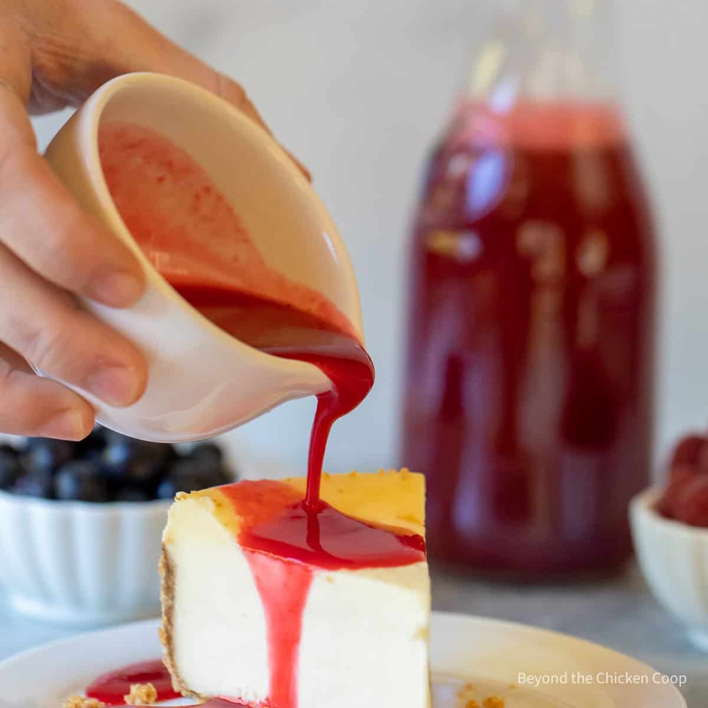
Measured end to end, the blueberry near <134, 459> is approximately 1.8 centimeters.
